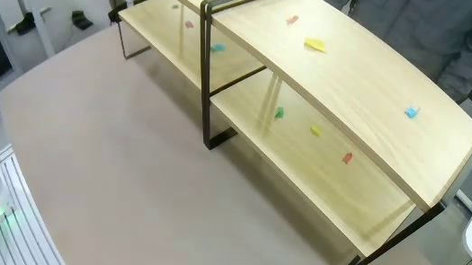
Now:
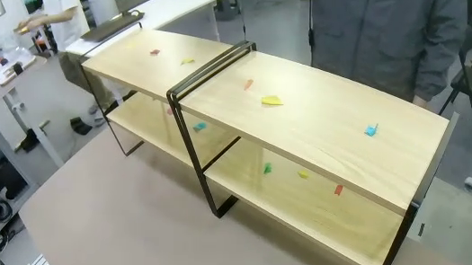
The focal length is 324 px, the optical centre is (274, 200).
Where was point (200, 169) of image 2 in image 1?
[207, 93]
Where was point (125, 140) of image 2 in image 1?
[130, 42]
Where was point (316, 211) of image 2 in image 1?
[320, 174]
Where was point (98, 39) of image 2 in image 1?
out of view
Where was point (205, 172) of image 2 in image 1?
[211, 98]
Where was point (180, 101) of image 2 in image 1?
[213, 15]
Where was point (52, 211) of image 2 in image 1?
[32, 101]
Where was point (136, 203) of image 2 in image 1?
[124, 111]
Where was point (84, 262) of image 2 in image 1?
[53, 163]
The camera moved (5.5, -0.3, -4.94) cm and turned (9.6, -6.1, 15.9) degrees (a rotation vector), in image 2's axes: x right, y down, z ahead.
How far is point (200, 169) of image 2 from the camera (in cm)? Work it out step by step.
Same point in image 1: (207, 93)
Lens distortion: too large to triangulate
Depth by eye ≈ 64.1 cm
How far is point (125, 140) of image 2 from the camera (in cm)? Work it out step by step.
Same point in image 1: (130, 42)
Lens distortion: too large to triangulate
Depth by eye ≈ 98.7 cm
